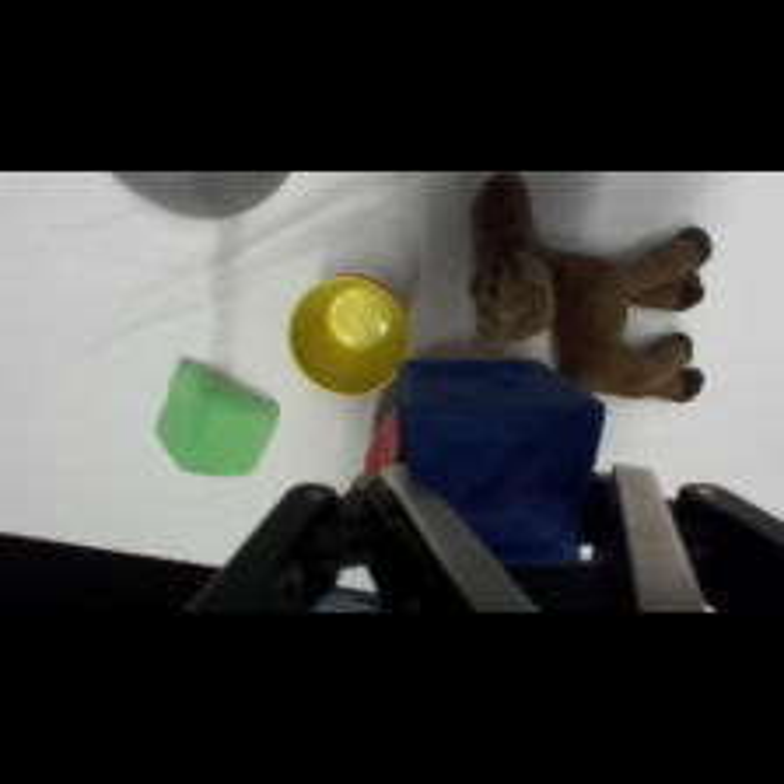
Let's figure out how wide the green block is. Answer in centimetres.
Approximately 9.1cm
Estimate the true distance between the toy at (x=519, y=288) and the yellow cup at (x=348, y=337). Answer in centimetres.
Approximately 14.3cm
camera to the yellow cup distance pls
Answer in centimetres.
Approximately 35.8cm
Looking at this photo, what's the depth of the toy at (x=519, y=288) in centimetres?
Approximately 30.2cm
